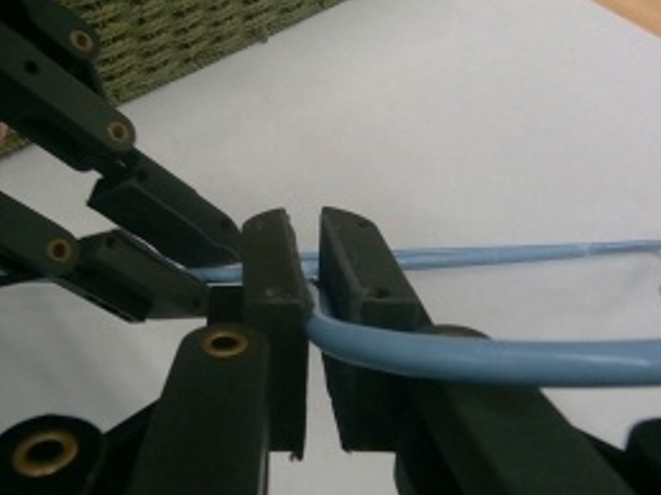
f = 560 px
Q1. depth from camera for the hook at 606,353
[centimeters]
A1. Approx. 6.7 cm

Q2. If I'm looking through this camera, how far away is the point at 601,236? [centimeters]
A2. Approx. 28.7 cm

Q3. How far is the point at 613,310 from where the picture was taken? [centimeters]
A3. Approx. 26.5 cm

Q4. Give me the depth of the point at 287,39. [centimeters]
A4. Approx. 34.0 cm

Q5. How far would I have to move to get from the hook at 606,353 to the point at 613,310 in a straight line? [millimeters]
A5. Approx. 220 mm

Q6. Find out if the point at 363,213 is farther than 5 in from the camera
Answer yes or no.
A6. Yes

